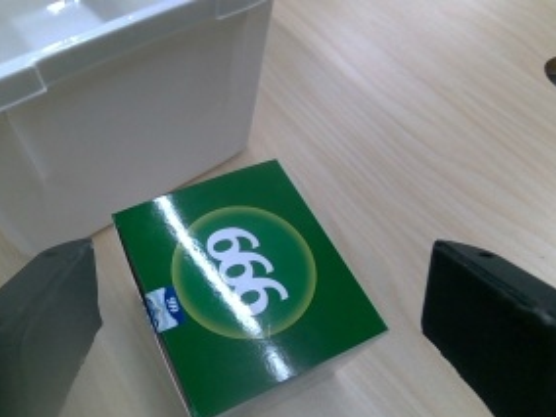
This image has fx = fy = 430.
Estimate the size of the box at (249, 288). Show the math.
Physical size ≈ 8.3 cm
Opposite edges: (202, 185), (292, 383)
Size in the image = √((292 - 202)² + (383 - 185)²) = 217 px
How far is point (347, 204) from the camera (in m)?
0.260
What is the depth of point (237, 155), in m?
0.276
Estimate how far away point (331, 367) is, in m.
0.162
